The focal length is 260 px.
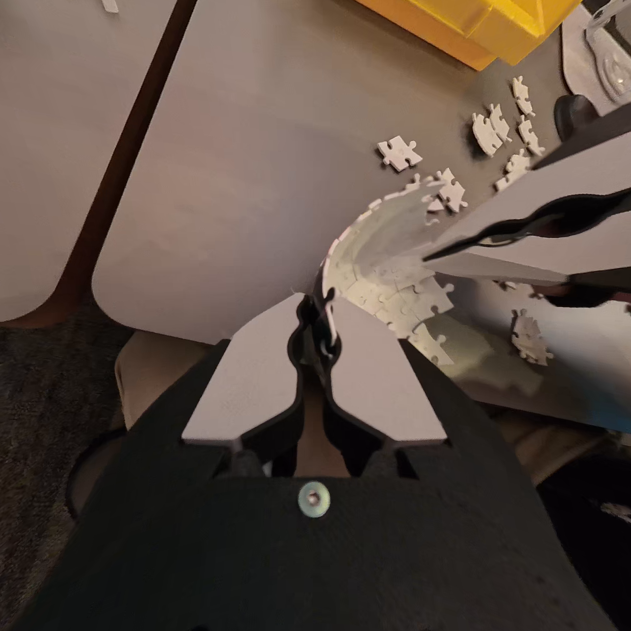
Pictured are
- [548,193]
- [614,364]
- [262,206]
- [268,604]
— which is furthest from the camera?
[614,364]

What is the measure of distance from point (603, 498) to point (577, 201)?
0.23m

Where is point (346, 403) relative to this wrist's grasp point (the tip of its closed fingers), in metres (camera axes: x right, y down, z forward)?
(0.008, 0.034, -0.072)

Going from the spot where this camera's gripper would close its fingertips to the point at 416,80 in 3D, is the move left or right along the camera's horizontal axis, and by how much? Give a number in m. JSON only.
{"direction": "right", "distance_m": 0.089}

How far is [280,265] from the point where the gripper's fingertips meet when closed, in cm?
3.9

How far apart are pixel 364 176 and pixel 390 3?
14.7 cm

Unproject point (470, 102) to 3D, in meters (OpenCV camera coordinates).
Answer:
(0.151, -0.209, 0.259)

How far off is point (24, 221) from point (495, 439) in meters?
0.21

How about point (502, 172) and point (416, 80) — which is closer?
point (416, 80)

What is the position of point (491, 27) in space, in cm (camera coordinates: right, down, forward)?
(14.3, -23.4, 21.5)

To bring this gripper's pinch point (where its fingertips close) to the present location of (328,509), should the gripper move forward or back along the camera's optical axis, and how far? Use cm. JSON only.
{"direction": "back", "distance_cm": 9.5}

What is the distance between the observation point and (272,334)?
97 millimetres

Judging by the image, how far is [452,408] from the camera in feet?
0.23

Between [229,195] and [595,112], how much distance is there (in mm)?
474

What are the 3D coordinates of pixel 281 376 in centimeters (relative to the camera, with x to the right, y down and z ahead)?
(-1.0, 1.8, 7.9)

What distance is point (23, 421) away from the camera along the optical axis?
0.61 metres

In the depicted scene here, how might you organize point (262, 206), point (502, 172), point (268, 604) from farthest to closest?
point (502, 172), point (262, 206), point (268, 604)

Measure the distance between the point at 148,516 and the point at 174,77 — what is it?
21.3cm

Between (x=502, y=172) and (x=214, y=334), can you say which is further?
(x=502, y=172)

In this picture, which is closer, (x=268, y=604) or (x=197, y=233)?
(x=268, y=604)

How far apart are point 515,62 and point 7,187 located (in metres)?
0.39

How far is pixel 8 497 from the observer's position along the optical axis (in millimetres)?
592

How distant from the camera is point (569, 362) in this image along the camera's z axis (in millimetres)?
270

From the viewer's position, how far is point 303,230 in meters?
0.18

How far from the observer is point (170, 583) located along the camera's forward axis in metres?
0.04

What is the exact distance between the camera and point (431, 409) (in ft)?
0.23

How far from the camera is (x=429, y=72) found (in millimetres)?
241
